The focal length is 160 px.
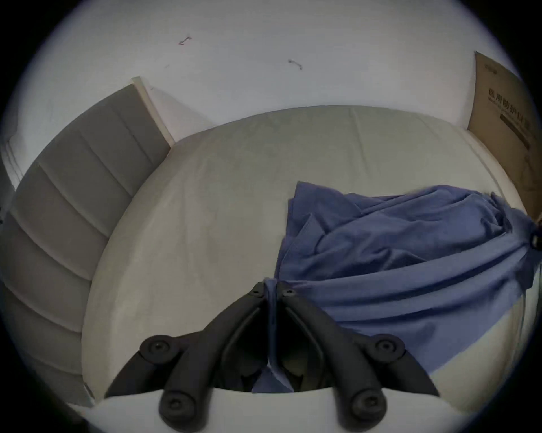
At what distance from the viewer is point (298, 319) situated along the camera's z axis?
0.067 m

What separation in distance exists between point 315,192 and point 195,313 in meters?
0.212

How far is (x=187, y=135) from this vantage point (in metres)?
0.587

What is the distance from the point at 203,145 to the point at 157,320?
1.561 ft

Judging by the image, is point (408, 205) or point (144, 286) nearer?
point (408, 205)

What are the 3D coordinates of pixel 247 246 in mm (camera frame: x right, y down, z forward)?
(-29, 36, 192)

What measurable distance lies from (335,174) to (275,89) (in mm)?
429

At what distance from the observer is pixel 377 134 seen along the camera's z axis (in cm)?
28.8

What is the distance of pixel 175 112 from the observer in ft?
1.627

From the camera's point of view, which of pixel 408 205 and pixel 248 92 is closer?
pixel 408 205

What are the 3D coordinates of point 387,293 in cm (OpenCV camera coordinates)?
(11.2, 7.4, 11.7)

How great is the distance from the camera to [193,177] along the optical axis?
32.9 cm

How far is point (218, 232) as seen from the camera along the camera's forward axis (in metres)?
0.215

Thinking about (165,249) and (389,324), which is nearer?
(389,324)

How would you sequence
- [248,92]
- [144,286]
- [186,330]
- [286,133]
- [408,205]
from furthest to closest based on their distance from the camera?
1. [248,92]
2. [286,133]
3. [144,286]
4. [408,205]
5. [186,330]

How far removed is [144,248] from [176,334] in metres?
0.177

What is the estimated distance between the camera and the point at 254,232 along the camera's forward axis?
203 mm

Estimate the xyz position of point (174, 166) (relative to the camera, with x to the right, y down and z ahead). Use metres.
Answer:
(-0.292, -0.153, 0.413)

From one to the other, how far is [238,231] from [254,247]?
0.035 meters

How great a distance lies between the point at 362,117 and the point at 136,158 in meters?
0.739

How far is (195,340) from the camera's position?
5.2 centimetres

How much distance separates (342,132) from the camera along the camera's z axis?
313mm

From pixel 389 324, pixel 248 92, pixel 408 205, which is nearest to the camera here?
pixel 389 324
